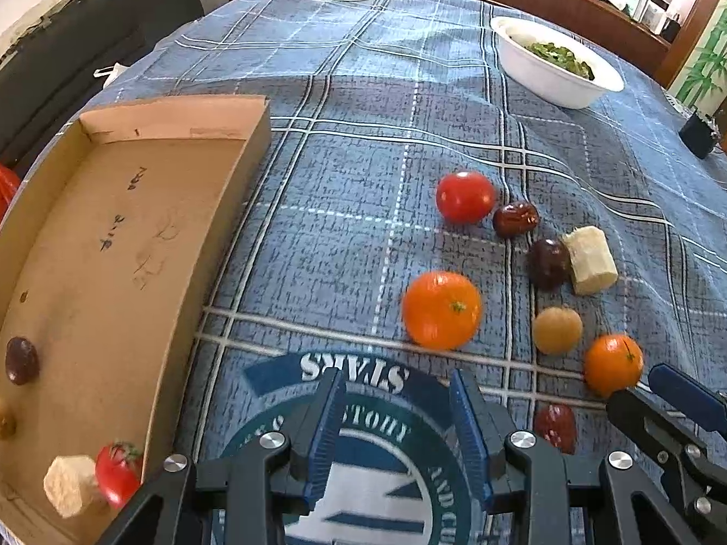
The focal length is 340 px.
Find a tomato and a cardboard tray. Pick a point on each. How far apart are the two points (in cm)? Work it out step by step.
Tomato: pixel (466, 194), depth: about 17.5 cm
Cardboard tray: pixel (148, 226), depth: about 16.5 cm
Offset in the image plane: about 19.3 cm
Depth offset = 17.5 - 16.5 = 1.0 cm
Total distance = sqrt(offset in the image plane^2 + depth offset^2) = sqrt(19.3^2 + 1.0^2) = 19.3 cm
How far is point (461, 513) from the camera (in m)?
0.13
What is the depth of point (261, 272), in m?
0.17
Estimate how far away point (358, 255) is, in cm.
17.6
